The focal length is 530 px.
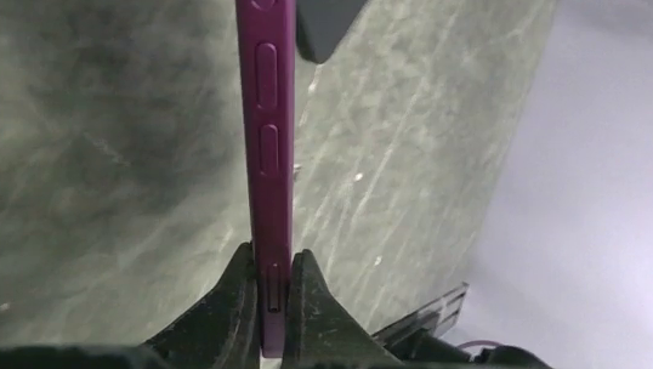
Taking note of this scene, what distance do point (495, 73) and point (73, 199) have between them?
1.582ft

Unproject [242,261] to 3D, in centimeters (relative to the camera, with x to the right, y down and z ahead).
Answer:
(-2.0, 1.8, 12.1)

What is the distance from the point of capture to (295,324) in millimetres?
87

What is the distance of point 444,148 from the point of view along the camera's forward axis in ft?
1.54

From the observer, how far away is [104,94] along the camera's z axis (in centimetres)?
14.4

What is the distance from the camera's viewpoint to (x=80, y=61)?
0.13m

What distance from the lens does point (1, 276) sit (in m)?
0.13

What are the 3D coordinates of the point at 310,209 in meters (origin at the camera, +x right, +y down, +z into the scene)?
(-0.009, 0.013, 0.276)

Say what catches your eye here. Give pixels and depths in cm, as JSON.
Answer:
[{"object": "phone", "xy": [263, 78], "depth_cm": 8.8}]

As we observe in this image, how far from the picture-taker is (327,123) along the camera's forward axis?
0.26m

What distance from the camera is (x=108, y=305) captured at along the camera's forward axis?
17.0cm

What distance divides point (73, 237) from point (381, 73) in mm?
201

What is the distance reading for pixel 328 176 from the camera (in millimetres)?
283

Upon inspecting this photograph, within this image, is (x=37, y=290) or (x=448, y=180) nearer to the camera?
(x=37, y=290)

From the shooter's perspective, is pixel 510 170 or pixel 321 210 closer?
pixel 321 210

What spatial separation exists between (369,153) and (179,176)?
0.531ft

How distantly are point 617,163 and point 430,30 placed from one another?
1.737 feet

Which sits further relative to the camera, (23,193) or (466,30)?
(466,30)
